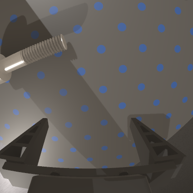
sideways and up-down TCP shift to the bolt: 0.076 m left, 0.048 m up
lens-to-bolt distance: 0.159 m
